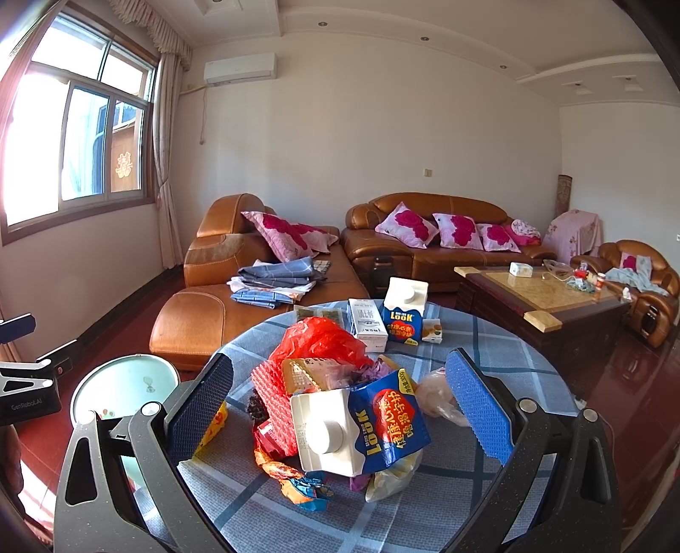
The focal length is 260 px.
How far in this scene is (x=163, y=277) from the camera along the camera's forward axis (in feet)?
7.649

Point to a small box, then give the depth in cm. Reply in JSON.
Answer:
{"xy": [432, 329], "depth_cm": 45.6}

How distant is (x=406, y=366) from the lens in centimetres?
38.8

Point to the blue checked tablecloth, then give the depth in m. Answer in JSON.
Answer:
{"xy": [488, 348], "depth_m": 0.413}

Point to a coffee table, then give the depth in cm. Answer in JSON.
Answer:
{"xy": [540, 297], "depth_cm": 103.7}

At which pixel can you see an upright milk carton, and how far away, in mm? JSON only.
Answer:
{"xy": [404, 314], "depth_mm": 442}

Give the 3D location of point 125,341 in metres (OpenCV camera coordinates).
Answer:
(-1.467, 0.432, 1.345)

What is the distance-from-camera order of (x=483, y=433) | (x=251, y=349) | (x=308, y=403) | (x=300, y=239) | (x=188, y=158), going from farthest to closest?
1. (x=188, y=158)
2. (x=300, y=239)
3. (x=251, y=349)
4. (x=308, y=403)
5. (x=483, y=433)

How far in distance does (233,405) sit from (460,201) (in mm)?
2947

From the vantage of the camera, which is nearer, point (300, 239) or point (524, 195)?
point (300, 239)

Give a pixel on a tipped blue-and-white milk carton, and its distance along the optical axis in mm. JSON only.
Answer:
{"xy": [352, 430], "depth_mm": 168}

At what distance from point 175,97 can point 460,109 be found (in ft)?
10.787

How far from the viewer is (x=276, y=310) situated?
1053mm

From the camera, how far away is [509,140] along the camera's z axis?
255.0 cm

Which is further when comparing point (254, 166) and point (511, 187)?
point (511, 187)

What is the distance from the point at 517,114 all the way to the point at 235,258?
3854mm

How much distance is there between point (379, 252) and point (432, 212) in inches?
38.69

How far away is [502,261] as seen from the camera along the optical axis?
6.628 ft

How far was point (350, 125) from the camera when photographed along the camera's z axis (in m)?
2.470

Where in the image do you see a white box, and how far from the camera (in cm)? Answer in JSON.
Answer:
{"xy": [367, 323], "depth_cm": 45.3}

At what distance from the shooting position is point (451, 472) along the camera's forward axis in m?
0.202

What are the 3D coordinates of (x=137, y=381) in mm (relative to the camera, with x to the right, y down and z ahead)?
(-387, 199, 371)

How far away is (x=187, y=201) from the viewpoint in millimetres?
2493
